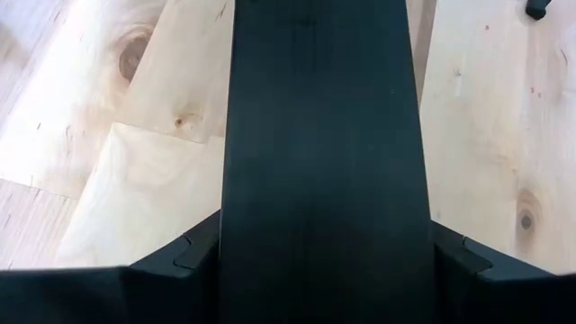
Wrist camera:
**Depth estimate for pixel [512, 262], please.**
6.2cm

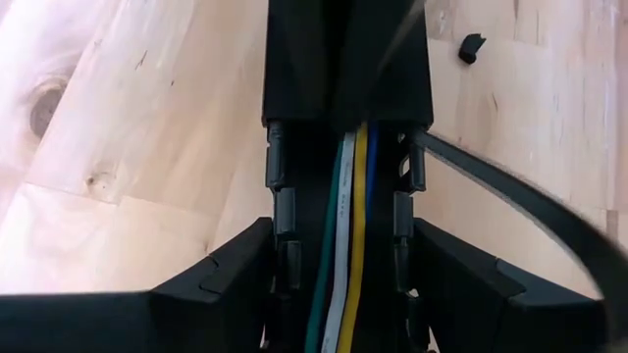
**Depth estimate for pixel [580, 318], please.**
4.4cm

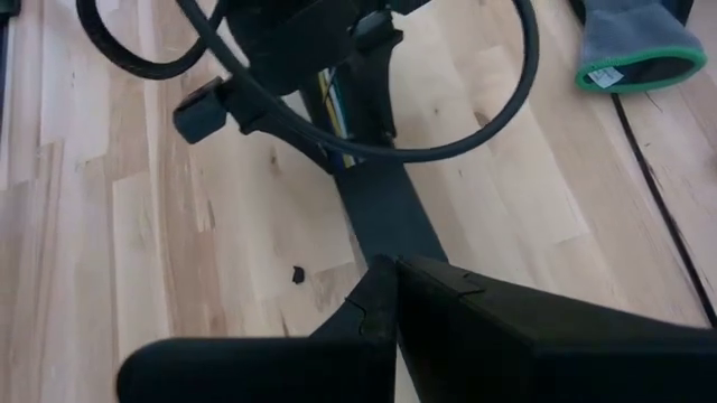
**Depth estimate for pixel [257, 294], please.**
30.4cm

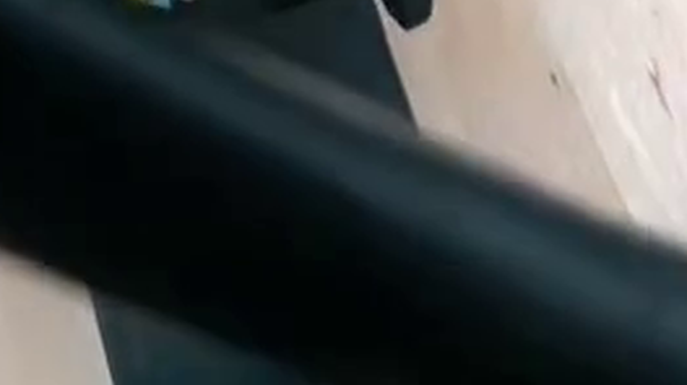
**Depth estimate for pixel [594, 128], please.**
17.0cm

